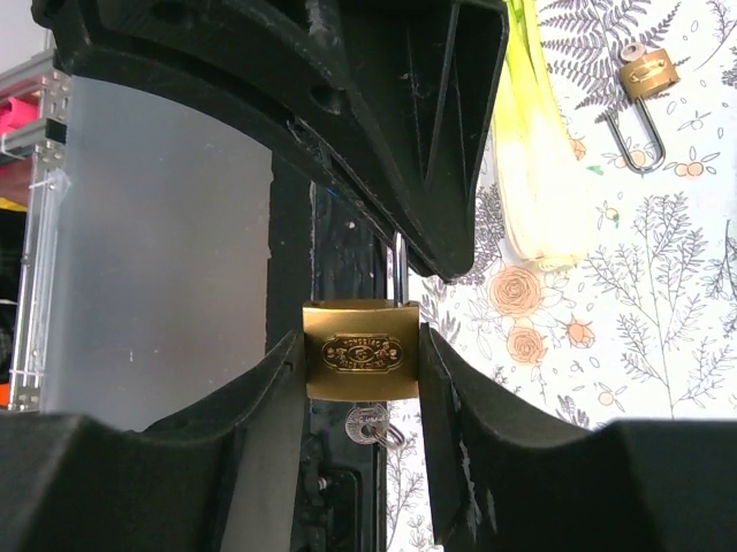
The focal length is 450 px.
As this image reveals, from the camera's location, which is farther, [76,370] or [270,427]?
[76,370]

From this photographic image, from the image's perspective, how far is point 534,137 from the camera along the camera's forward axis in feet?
1.05

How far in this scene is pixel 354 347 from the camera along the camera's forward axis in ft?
0.46

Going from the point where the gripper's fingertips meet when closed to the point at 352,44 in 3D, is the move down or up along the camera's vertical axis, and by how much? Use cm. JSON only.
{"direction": "up", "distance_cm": 7.3}

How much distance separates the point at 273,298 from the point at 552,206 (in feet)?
0.89

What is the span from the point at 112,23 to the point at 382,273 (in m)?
0.33

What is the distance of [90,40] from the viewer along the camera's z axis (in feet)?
0.28

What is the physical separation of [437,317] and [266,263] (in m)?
0.19

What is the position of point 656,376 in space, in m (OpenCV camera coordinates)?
(0.194, 0.065, 0.302)

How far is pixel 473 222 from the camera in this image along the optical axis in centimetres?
14.7

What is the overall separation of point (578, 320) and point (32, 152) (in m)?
0.78

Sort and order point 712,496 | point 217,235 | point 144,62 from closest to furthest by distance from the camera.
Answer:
1. point 712,496
2. point 144,62
3. point 217,235

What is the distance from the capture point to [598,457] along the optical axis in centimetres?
3.4

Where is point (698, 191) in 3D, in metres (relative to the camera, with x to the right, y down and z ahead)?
(0.224, -0.061, 0.304)

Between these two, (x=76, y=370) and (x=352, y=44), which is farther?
(x=76, y=370)

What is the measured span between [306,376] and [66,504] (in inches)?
2.82

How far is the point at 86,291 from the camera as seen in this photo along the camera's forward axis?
1.947 ft

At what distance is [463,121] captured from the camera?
0.14 meters

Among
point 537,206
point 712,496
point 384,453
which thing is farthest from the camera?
point 384,453

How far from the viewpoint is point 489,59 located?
12.6 centimetres

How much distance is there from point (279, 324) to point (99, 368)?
28.6cm

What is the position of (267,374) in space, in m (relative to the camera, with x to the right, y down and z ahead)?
(-0.023, 0.021, 0.102)

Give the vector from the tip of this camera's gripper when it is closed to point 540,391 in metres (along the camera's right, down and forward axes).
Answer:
(0.128, 0.063, 0.184)

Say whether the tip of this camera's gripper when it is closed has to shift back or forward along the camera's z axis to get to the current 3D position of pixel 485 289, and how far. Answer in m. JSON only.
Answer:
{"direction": "forward", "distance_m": 0.211}

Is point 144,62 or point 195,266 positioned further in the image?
point 195,266

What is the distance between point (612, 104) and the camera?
0.33 m

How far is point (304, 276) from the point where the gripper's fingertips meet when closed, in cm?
29.6
